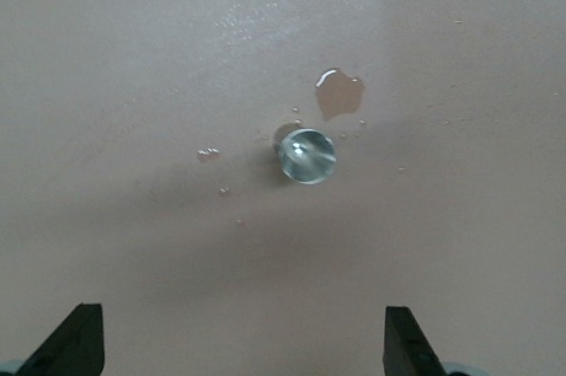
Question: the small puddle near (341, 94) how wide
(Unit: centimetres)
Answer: The width of the small puddle near (341, 94) is 5.6 centimetres.

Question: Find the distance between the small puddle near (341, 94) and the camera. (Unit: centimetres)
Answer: Along the camera's viewing axis, the small puddle near (341, 94) is 52.7 centimetres out.

